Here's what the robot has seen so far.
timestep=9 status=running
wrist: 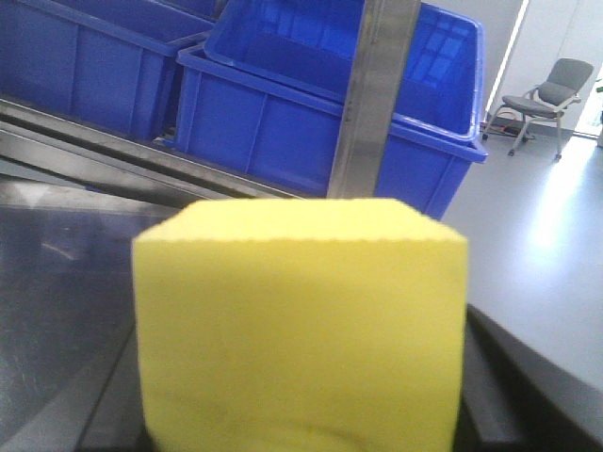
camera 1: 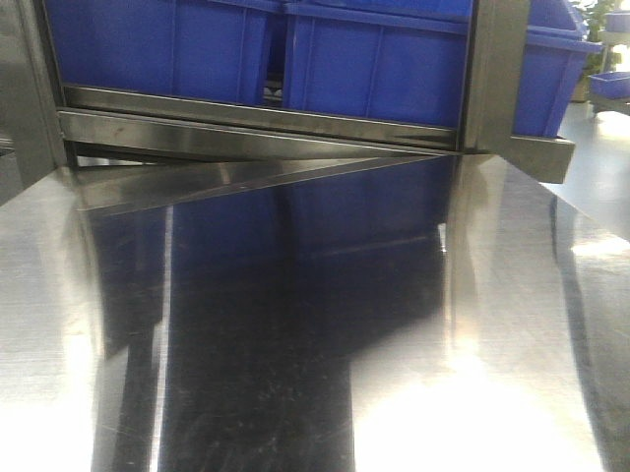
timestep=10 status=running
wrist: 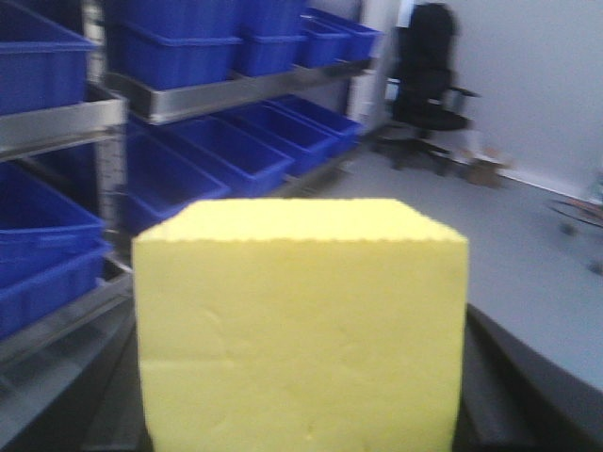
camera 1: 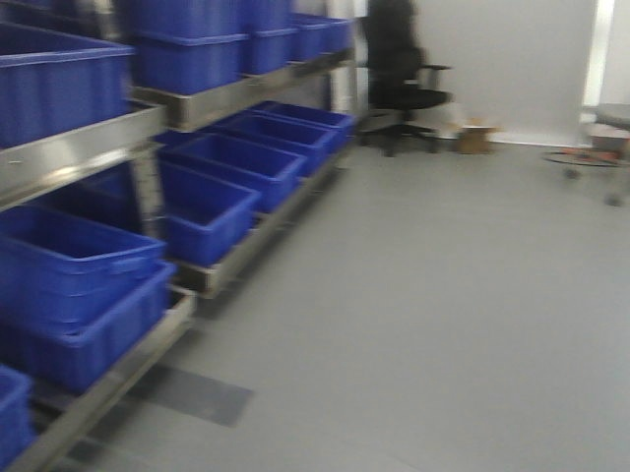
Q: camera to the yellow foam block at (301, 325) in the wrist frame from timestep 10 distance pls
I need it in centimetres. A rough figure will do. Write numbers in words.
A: Eight centimetres.
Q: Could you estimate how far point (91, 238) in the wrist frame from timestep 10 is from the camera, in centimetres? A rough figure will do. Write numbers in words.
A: One hundred twenty-three centimetres.
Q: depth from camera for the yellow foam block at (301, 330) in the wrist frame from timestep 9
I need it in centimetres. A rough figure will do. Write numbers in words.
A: Eight centimetres.
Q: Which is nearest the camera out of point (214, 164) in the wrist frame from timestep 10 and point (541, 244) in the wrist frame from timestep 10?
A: Point (214, 164) in the wrist frame from timestep 10.
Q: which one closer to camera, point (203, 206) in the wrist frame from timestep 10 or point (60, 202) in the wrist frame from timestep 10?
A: Point (203, 206) in the wrist frame from timestep 10.
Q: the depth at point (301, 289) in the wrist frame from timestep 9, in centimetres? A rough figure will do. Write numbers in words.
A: Eight centimetres.
